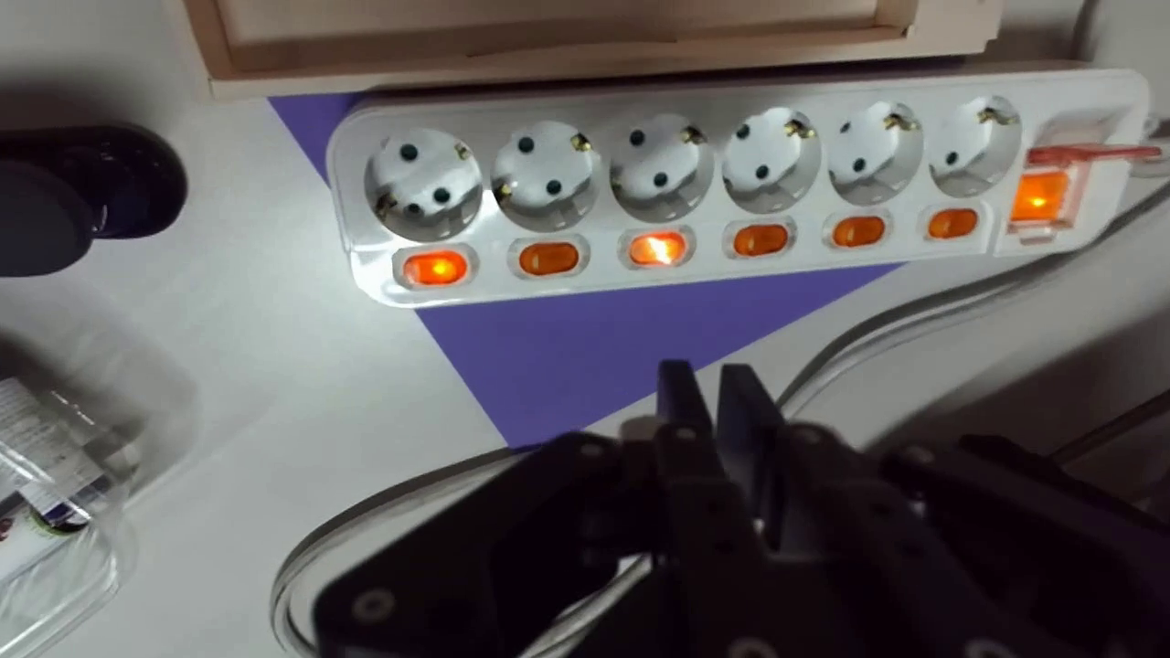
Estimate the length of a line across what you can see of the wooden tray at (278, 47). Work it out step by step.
True span ~ 27.7 cm
Edge pixels: (194, 48), (983, 48)
Span in the image = 983 - 194 = 789 px
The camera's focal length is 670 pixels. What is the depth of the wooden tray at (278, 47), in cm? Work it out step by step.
Distance from the camera = focal length * true span / span in the image = 670 * 27.7 / 789 = 23.5 cm
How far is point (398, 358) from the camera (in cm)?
30.0
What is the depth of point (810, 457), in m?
0.12
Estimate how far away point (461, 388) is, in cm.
31.3
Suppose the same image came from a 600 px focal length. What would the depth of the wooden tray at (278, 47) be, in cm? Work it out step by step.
Distance from the camera = focal length * true span / span in the image = 600 * 27.7 / 789 = 21.1 cm
